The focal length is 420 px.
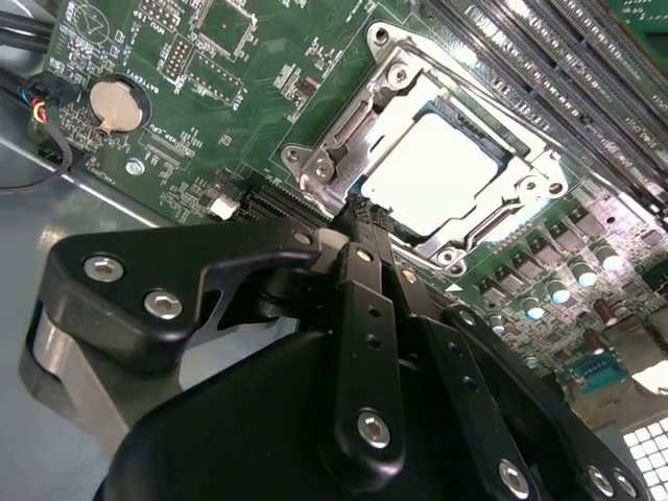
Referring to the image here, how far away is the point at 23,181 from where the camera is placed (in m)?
0.163

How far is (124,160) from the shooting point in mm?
177

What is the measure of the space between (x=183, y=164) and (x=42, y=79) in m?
0.057

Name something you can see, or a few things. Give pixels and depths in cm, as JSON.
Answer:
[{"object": "cpu", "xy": [430, 168], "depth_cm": 16.1}]

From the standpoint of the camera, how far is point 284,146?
16.8 centimetres

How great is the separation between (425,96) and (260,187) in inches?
3.02

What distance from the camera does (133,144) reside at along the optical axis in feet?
0.566

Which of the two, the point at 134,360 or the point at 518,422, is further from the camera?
the point at 518,422

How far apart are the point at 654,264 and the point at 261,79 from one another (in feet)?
0.631

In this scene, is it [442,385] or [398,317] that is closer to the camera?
[442,385]

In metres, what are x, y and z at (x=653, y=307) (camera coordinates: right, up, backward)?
(0.160, -0.029, -0.204)

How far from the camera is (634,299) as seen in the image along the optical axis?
20.2 cm

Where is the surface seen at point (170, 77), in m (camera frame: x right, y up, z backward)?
(-0.061, 0.065, -0.155)

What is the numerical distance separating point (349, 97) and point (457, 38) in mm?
42

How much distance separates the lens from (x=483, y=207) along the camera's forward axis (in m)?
0.171

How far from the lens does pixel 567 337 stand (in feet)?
0.726

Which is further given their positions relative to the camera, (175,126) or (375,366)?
(175,126)

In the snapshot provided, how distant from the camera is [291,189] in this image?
0.590 feet
